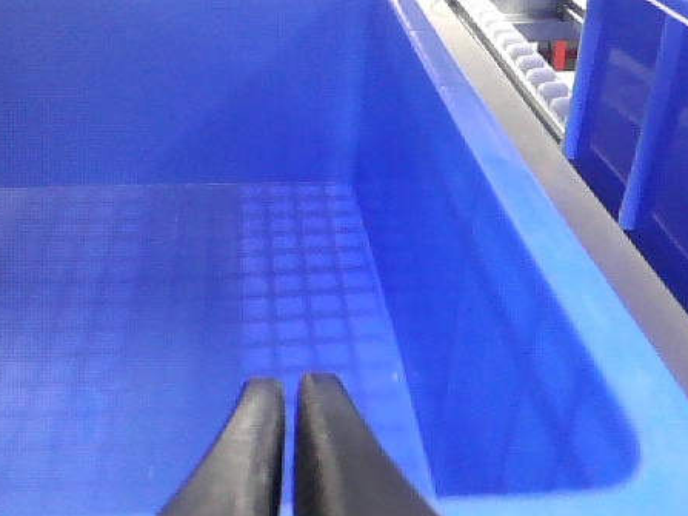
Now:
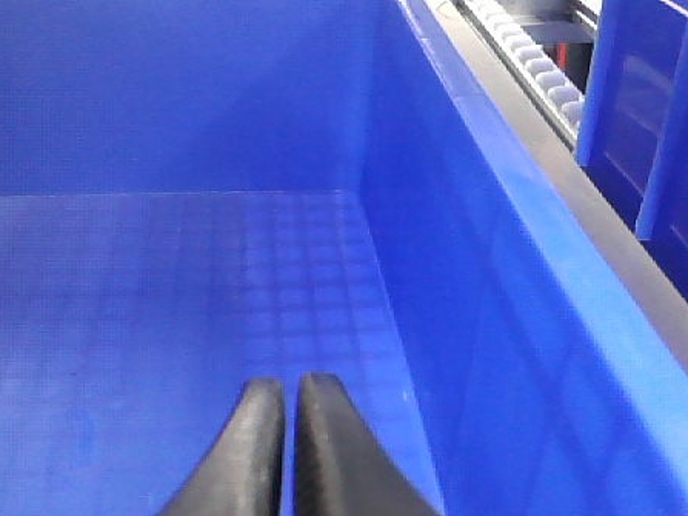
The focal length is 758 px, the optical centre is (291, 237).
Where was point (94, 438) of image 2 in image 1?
[96, 415]
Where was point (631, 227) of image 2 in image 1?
[615, 216]
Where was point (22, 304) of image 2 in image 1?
[25, 290]
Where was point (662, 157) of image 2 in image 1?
[644, 149]
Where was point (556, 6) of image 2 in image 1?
[548, 5]
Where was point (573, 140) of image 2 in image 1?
[561, 134]
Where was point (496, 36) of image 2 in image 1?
[488, 33]
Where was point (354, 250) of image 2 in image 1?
[347, 239]
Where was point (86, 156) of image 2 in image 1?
[87, 149]
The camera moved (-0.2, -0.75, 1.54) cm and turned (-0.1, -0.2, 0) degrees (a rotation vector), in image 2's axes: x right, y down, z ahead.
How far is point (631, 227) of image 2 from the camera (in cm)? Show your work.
Match in image 1: (615, 216)
Lens distortion: small
With the camera's turn undone = (615, 216) rotated by (0.1, 0.2, 0) degrees = (618, 215)
Disparity in x = 618 - 631 = -13 px
Pixels from centre = 618 - 291 = 327 px
Depth = (focal length * move right - pixels from centre * move ahead) / disparity = (758 * (-0.2) - 327 * 1.54) / (-13) = (-151.6 - 503.58) / (-13) = -655.18 / (-13) = 50.4 cm
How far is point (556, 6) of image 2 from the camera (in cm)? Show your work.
Match in image 1: (548, 5)
Lens distortion: small
With the camera's turn undone = (548, 5) rotated by (0.1, 0.2, 0) degrees = (551, 3)
Disparity in x = 551 - 556 = -5 px, too small to triangulate
Depth by eye: about 102.8 cm
